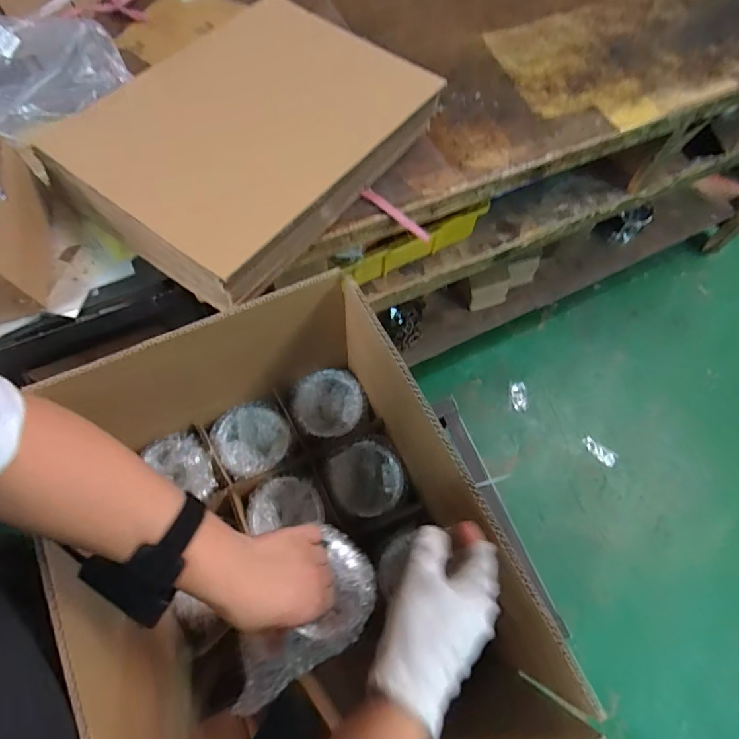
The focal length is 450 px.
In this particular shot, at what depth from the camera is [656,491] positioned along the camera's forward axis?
1246mm

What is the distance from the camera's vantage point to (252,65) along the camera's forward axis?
0.63 m

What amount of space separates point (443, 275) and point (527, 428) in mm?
659

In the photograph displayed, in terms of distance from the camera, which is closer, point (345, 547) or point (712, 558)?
point (345, 547)

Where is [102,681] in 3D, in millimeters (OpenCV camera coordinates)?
(-217, 254, 368)

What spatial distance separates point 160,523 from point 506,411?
1153 millimetres

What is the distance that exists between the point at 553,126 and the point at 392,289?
1.176 feet

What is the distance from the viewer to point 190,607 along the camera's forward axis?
0.53m

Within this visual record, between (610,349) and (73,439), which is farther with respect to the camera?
(610,349)

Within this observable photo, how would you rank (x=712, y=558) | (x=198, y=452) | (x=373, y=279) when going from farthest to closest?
1. (x=712, y=558)
2. (x=373, y=279)
3. (x=198, y=452)

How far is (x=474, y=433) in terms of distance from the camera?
1.27 meters

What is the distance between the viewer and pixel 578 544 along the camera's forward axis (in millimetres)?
1190

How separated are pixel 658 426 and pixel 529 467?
41.4 centimetres

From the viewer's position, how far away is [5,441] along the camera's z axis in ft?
0.84

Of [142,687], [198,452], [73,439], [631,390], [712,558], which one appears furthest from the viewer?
[631,390]

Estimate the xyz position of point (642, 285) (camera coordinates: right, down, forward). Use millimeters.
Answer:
(915, -280, 1515)

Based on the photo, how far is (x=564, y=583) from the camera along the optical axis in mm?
1153

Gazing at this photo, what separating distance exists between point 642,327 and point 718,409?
32.6 cm

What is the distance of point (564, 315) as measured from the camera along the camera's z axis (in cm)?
141.2

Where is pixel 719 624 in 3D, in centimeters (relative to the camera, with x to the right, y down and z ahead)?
(86.6, 63.0, 111.9)

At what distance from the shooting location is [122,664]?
400mm

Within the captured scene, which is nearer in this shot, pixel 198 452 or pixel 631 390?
pixel 198 452

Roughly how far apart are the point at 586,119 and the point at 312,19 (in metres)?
0.44
